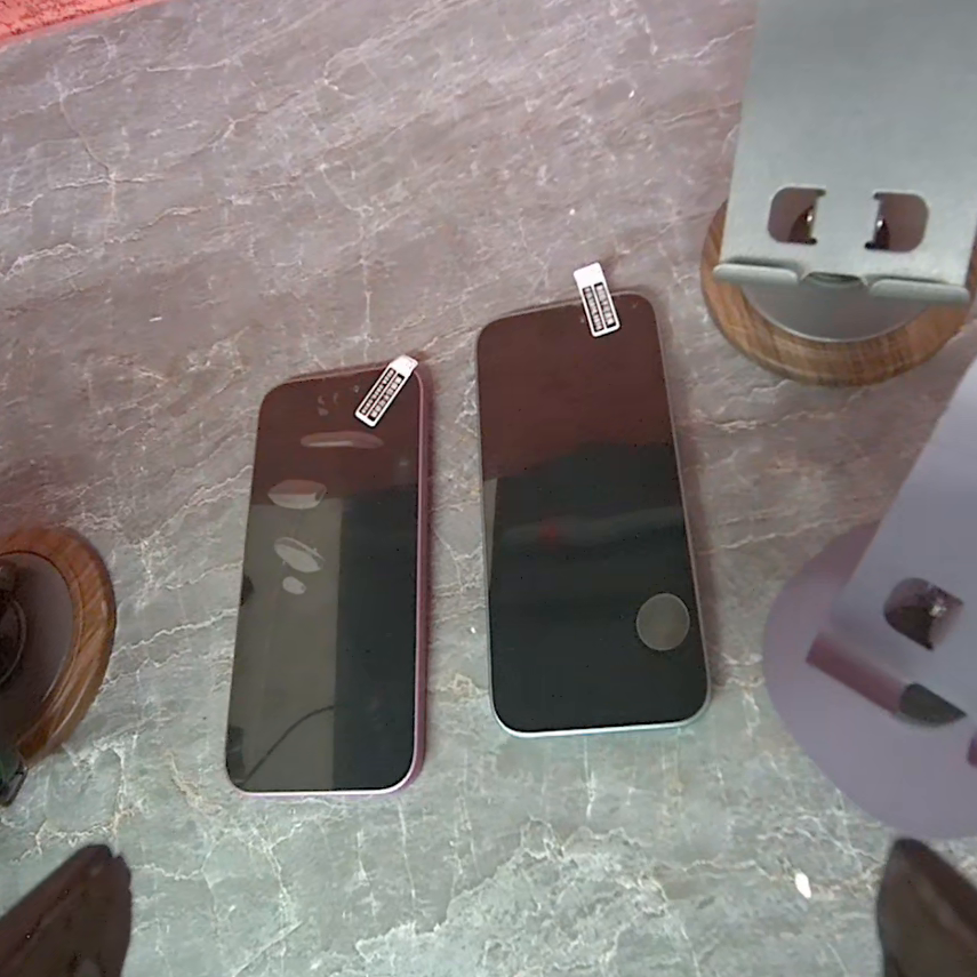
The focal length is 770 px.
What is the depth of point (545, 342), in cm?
29.5
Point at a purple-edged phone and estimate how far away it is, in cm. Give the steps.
Pixel: (329, 632)
Edge pixels: (322, 792), (337, 372)
Size in the image = sqrt((337 - 322)**2 + (792 - 372)**2) = 420 px
Real size ~ 14.6 cm
Depth = focal length * real size / size in the image = 770 * 14.6 / 420 = 26.8 cm
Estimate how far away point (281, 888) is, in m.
0.25
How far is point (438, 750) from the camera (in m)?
0.26
